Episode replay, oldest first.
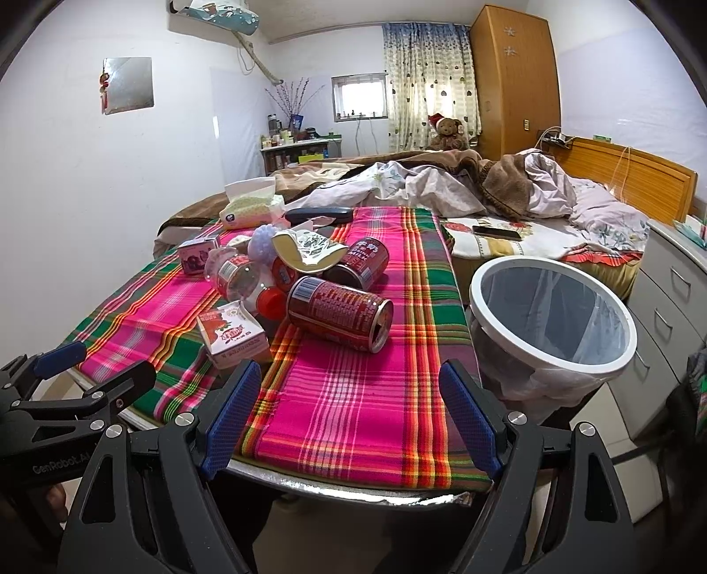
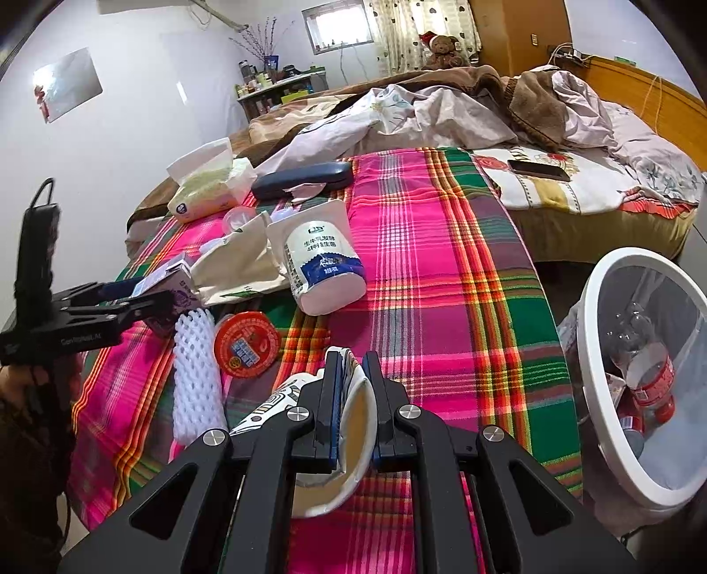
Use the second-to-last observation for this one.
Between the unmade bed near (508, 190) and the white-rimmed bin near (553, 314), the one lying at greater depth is the unmade bed.
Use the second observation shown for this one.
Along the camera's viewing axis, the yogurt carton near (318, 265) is 0.168 m out.
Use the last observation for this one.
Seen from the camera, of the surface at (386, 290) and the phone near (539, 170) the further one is the phone near (539, 170).
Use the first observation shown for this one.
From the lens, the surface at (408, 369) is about 0.212 m away.
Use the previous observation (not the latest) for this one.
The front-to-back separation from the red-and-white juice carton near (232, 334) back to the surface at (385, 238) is 0.237 m.
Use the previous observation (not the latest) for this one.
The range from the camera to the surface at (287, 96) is 2.310 m.
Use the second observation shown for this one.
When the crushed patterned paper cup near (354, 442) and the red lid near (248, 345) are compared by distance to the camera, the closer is the crushed patterned paper cup.
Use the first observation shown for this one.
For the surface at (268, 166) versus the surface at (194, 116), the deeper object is the surface at (268, 166).
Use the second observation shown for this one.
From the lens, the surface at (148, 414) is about 0.169 m away.
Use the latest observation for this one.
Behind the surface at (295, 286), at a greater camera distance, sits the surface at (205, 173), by 0.184 m.
